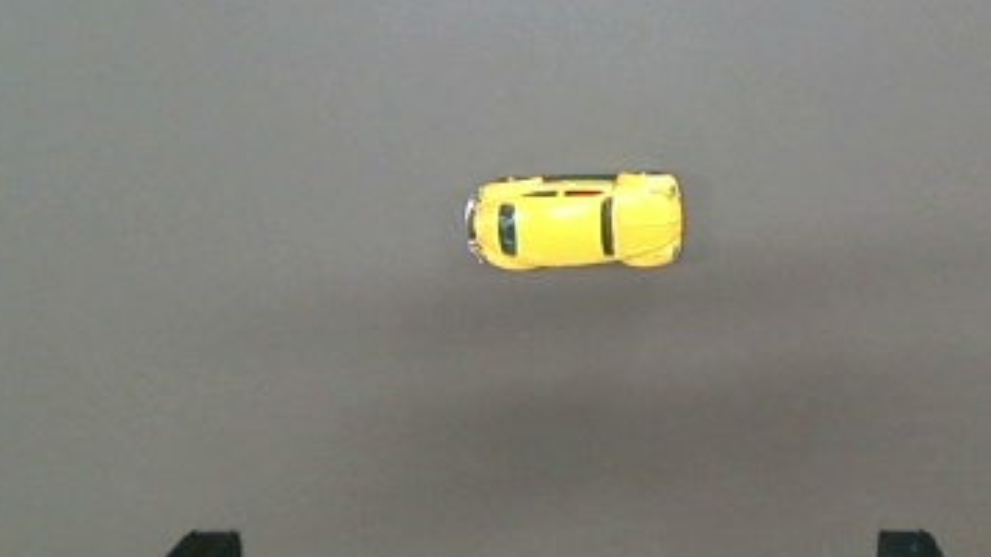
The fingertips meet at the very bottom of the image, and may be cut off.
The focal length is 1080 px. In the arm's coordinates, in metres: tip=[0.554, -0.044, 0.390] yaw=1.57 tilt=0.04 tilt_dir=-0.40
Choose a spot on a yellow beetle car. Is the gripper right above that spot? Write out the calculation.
Yellow beetle car: pixel (626, 214)
Going straight down, the gripper lands at: (623, 169)
Gap right in the image: about 0.002 m
Gap up in the image: about -0.019 m
Image right, in the arm's axes = (cos(yaw), sin(yaw)) = (cos(1.57), sin(1.57)) = (0.001, 1.000)
Image up, in the arm's axes = (-sin(yaw), cos(yaw)) = (-1.000, 0.001)
Move = gap right * image right + gap up * image up = 0.002 * (0.001, 1.000) + (-0.019) * (-1.000, 0.001) = (0.019, 0.002) m
Goal = tip + move = (0.554, -0.044) + (0.019, 0.002) = (0.573, -0.042) m
Length of the move = sqrt(0.019^2 + 0.002^2) = 0.019 m
Lined up (within 0.02 m)? 0.019 < 0.02, so yes
